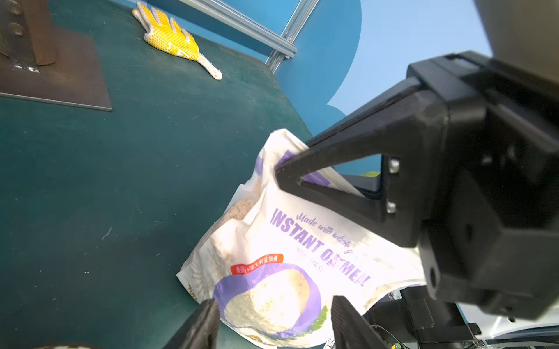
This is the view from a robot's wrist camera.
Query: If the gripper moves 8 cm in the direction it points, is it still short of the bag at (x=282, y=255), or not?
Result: nope
